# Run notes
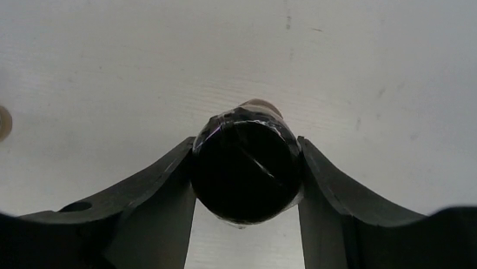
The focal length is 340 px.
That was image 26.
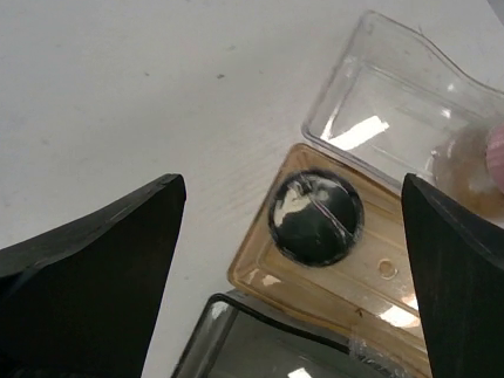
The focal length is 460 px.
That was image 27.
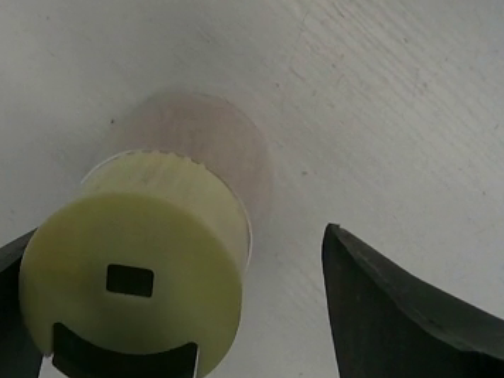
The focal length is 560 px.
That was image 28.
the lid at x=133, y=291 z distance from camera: 11.1 cm
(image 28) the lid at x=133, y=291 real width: 5.3 cm
